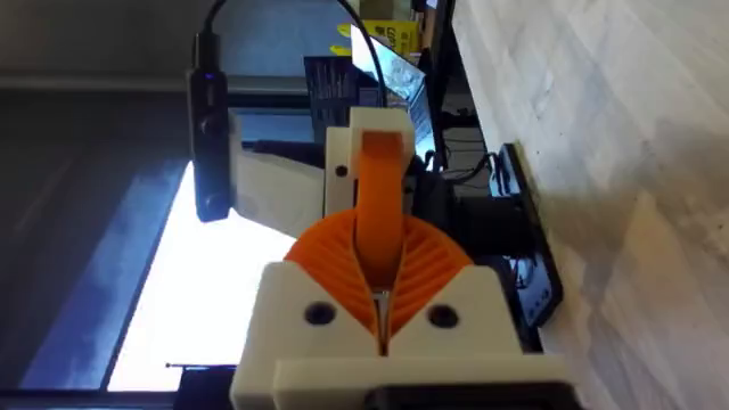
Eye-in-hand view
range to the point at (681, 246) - 0.2 m
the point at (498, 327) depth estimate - 0.1 m
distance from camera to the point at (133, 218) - 2.8 m
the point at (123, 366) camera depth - 2.2 m
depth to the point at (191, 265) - 2.6 m
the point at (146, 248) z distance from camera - 2.6 m
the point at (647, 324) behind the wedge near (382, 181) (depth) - 0.1 m
